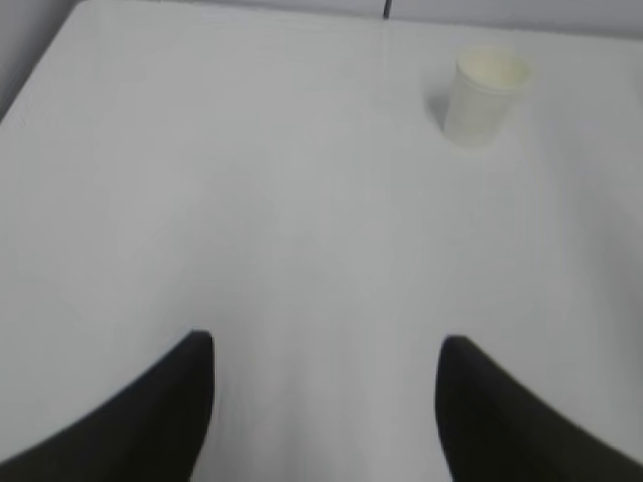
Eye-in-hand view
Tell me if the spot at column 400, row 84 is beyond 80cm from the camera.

No.

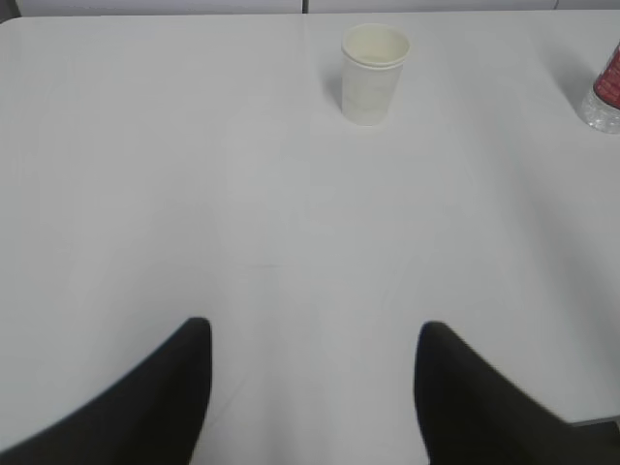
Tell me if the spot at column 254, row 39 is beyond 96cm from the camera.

No.

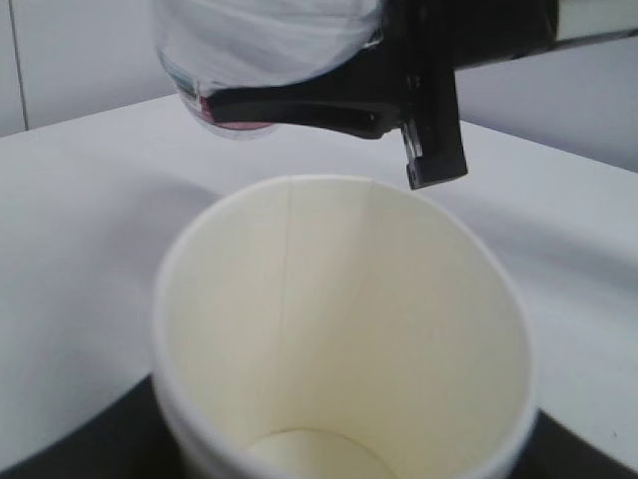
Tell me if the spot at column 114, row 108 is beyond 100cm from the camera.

No.

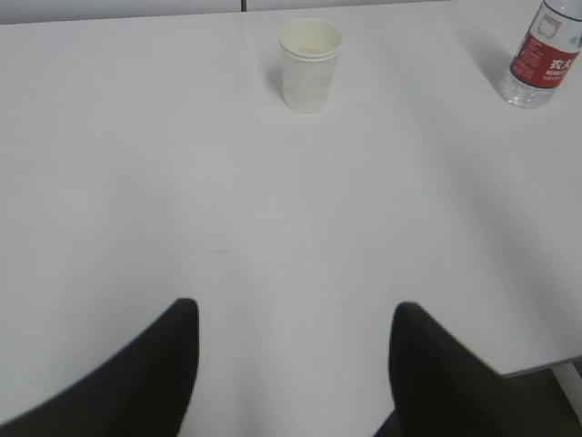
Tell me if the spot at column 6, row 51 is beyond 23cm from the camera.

Yes.

